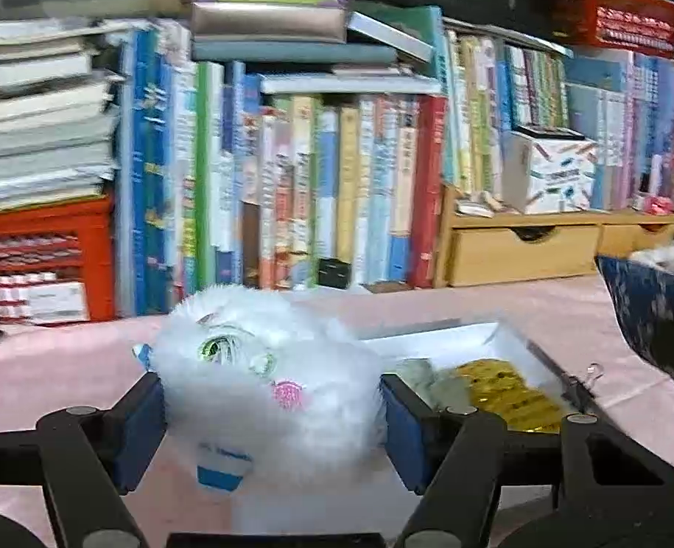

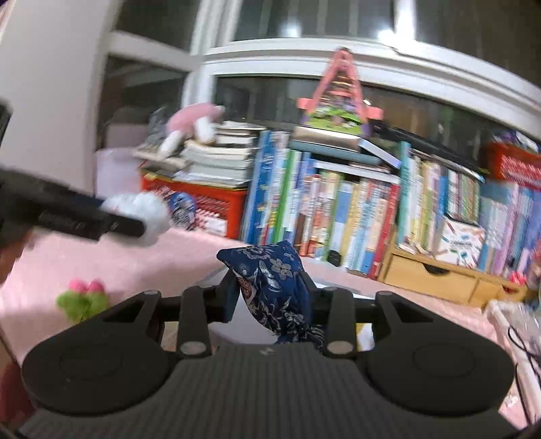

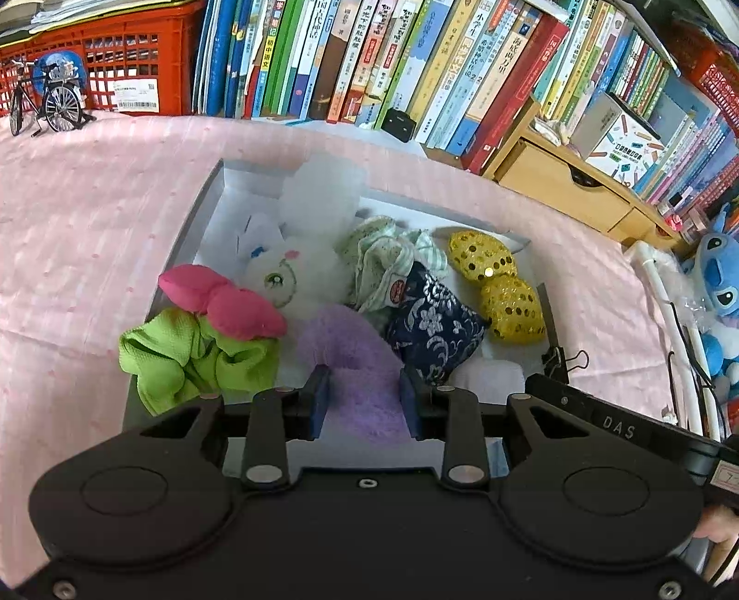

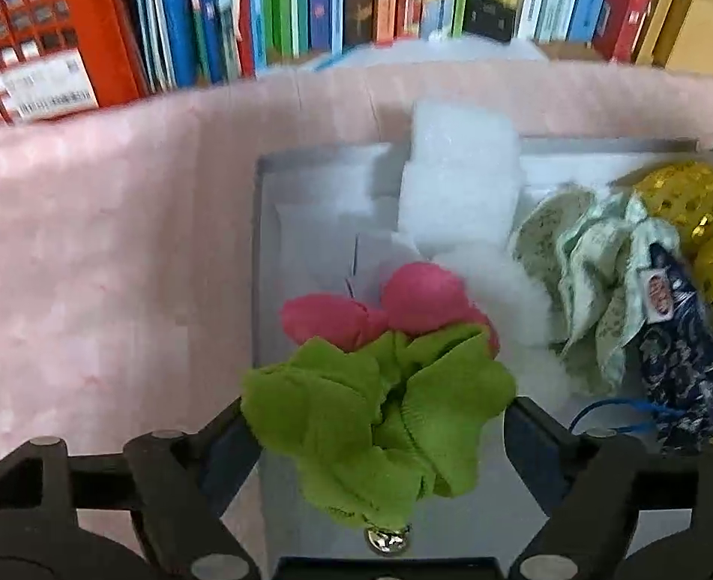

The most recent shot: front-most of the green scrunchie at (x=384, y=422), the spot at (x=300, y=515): The green scrunchie at (x=384, y=422)
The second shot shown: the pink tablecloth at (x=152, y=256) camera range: 49.7 cm
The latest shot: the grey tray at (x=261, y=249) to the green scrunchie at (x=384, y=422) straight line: 11.5 cm
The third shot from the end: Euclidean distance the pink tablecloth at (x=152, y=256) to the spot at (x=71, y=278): 18.7 cm
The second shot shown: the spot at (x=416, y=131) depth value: 65.6 cm
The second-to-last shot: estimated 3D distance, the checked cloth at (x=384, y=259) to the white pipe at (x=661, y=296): 46.7 cm
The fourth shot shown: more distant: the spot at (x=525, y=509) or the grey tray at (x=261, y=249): The grey tray at (x=261, y=249)
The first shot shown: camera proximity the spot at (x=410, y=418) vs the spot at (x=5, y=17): The spot at (x=410, y=418)
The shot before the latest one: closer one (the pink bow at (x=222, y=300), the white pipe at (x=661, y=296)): The pink bow
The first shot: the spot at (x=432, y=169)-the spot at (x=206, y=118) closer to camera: The spot at (x=206, y=118)
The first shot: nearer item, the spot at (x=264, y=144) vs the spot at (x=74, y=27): The spot at (x=74, y=27)
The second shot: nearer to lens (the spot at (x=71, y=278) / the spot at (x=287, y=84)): The spot at (x=71, y=278)
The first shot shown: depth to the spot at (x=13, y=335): 46.9 cm
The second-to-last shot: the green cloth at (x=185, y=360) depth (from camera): 15.4 cm
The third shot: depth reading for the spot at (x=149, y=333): 14.8 cm
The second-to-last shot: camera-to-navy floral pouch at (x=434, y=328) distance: 20.9 cm
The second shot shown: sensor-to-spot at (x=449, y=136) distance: 62.0 cm
